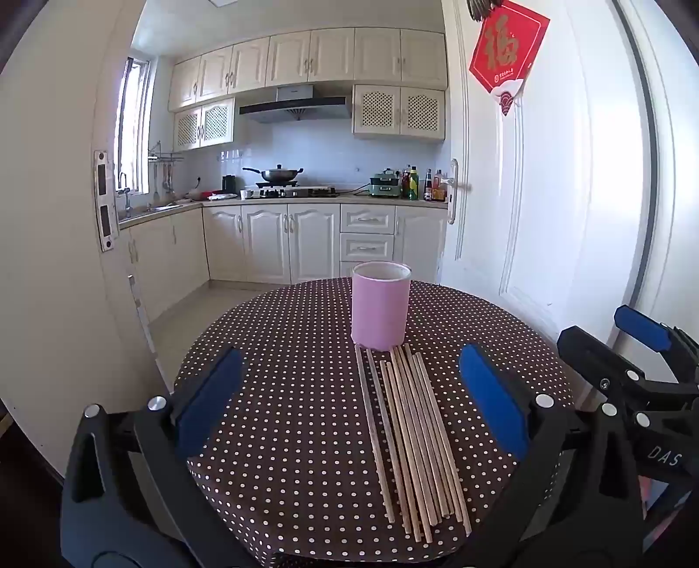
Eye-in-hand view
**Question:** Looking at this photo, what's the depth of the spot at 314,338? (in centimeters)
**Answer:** 36.1 cm.

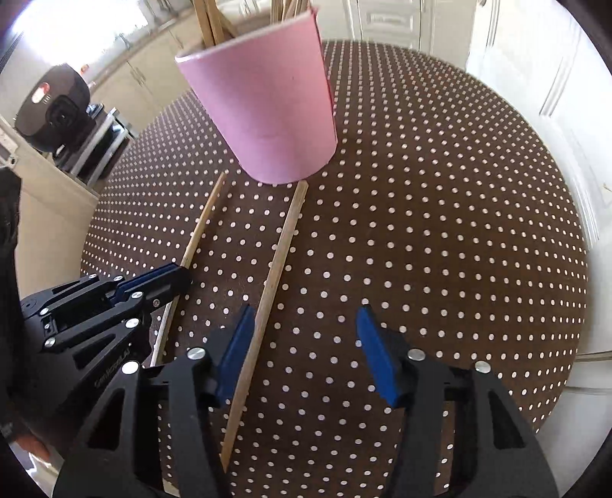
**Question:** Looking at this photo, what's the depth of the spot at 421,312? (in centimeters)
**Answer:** 11.3 cm.

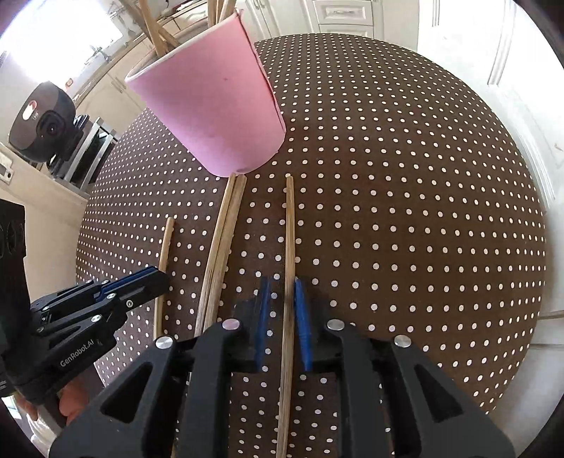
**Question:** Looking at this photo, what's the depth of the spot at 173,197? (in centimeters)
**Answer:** 17.0 cm.

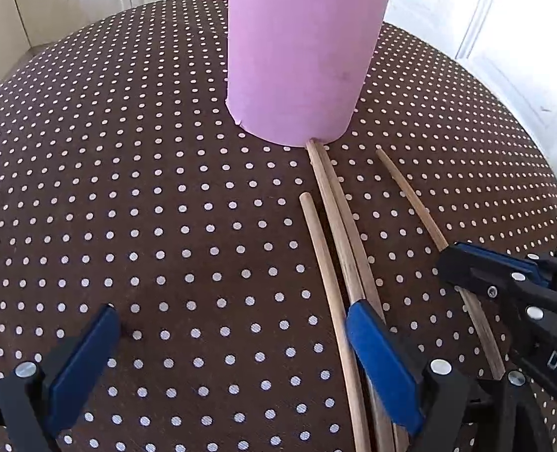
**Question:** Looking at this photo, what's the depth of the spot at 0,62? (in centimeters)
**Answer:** 93.3 cm.

